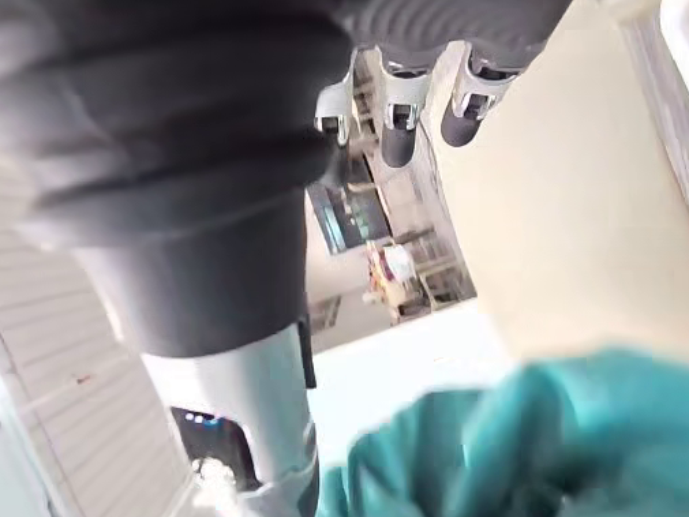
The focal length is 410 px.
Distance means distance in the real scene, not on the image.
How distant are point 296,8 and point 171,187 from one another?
0.097ft

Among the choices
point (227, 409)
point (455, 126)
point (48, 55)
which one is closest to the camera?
point (48, 55)

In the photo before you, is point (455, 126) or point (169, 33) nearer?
point (169, 33)

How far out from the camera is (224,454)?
0.07 m

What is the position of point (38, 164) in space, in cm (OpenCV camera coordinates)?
(-3.8, -1.2, 5.0)

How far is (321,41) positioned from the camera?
2.38 inches

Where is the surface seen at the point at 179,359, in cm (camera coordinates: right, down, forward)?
(-2.6, 1.6, 6.3)

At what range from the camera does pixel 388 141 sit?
7.67 inches

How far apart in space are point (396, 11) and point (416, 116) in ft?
0.34

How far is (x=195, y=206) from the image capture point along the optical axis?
0.176 feet

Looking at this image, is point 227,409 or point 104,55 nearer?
point 104,55

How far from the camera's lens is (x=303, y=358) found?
7.8cm

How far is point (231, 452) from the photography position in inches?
2.80

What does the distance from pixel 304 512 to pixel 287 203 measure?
6.5 centimetres

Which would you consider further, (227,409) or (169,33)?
(227,409)

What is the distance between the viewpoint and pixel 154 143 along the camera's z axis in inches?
1.98

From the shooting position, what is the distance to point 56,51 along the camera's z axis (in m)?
0.04

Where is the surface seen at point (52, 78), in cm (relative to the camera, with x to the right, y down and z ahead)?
(-3.3, -2.0, 4.6)

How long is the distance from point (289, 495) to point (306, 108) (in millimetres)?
72

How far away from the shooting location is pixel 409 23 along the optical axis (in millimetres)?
90

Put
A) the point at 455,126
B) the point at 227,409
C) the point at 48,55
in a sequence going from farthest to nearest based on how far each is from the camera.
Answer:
the point at 455,126 > the point at 227,409 > the point at 48,55

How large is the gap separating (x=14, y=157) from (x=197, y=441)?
52 mm
